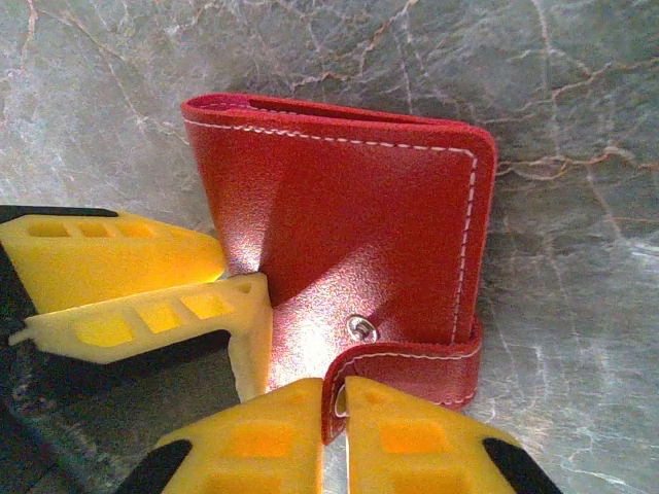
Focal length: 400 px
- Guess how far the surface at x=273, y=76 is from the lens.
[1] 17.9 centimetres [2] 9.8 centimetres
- [2]
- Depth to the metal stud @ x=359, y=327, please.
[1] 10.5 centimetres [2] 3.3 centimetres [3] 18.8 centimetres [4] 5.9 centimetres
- [1]
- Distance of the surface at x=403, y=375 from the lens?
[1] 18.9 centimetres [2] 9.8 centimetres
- [2]
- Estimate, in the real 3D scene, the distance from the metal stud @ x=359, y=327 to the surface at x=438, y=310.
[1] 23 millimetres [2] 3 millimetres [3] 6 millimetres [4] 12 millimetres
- [1]
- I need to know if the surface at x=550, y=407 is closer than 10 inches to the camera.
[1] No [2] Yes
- [2]
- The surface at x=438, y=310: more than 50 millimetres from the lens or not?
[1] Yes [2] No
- [1]
